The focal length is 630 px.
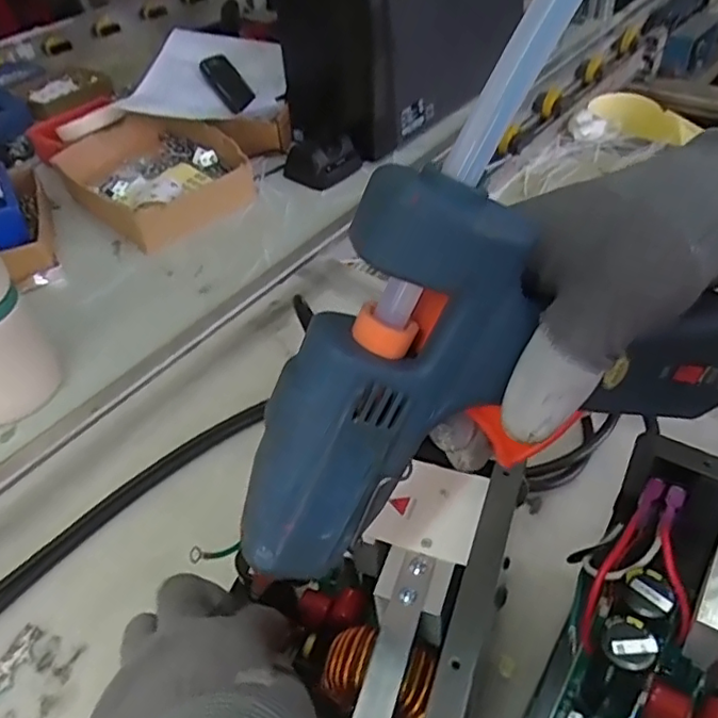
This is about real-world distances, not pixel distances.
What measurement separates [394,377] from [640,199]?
3.73 inches

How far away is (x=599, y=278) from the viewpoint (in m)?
0.186

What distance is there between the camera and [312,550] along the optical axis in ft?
0.733

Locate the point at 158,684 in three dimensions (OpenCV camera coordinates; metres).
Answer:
(-0.073, 0.118, 0.228)

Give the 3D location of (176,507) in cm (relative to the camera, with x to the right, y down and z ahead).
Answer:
(-14.5, 11.8, 49.8)

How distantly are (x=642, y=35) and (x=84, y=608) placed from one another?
4.430 ft

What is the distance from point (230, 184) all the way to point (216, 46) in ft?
1.027

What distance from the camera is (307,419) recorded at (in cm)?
19.9

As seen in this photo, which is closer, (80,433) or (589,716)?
(589,716)

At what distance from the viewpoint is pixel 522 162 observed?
1.001 meters

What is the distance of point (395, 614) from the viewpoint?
0.284 meters

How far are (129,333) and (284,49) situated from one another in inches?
19.46

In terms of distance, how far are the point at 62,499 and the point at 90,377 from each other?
150 millimetres

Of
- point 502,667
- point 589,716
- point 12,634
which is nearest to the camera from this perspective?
point 589,716

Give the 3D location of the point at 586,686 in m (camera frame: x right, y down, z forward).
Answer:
(0.113, 0.163, 0.312)

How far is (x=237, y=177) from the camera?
81.7cm

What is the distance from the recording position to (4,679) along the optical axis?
41.5 centimetres

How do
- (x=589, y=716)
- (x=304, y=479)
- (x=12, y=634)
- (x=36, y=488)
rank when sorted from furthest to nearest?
(x=36, y=488) → (x=12, y=634) → (x=589, y=716) → (x=304, y=479)

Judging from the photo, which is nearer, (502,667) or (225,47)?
(502,667)

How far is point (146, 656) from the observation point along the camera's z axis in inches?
9.67

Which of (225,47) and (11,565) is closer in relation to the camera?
(11,565)

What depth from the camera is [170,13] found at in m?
1.750

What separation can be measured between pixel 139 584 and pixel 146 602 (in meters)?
0.017
